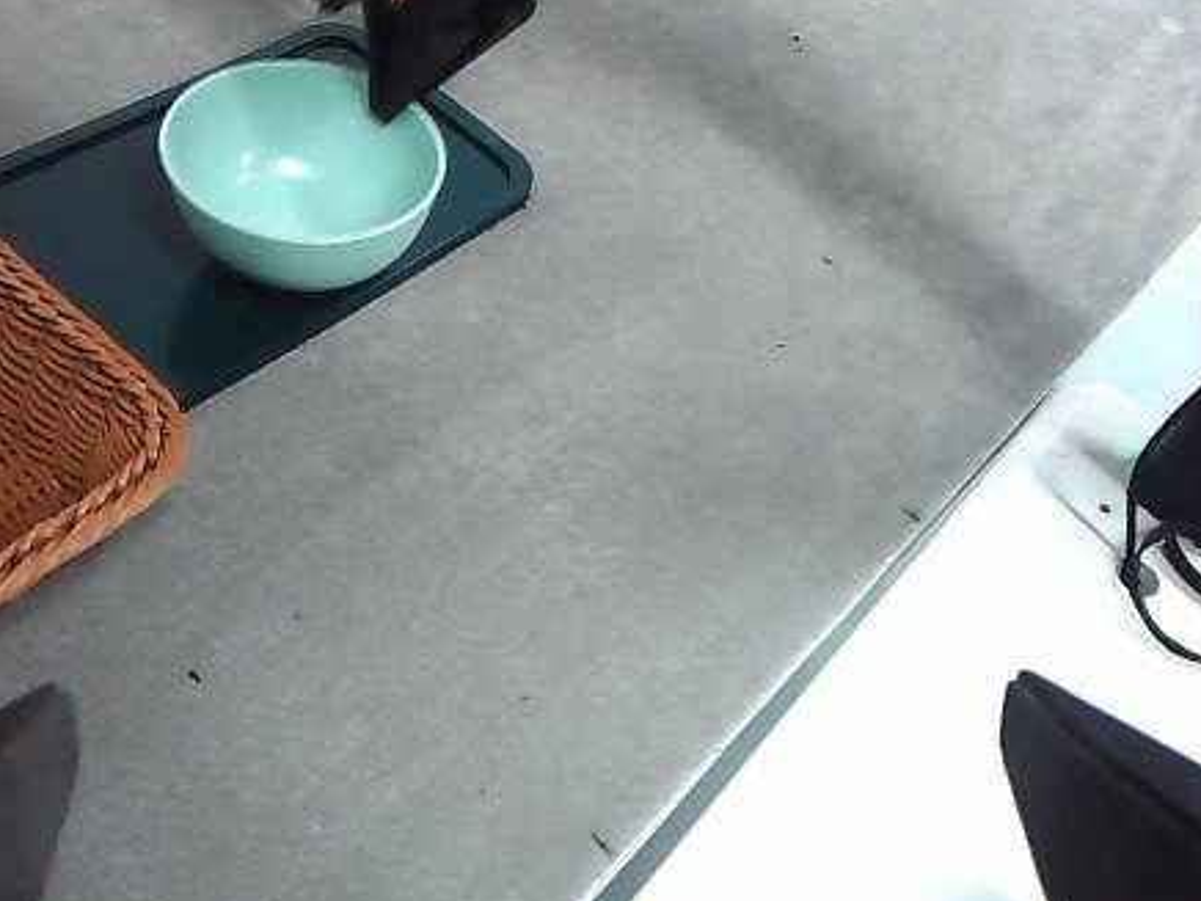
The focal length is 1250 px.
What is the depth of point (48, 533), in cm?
40.9
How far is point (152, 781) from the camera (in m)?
0.430
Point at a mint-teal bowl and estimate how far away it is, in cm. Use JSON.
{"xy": [307, 191], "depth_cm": 60.3}
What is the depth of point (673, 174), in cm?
68.5
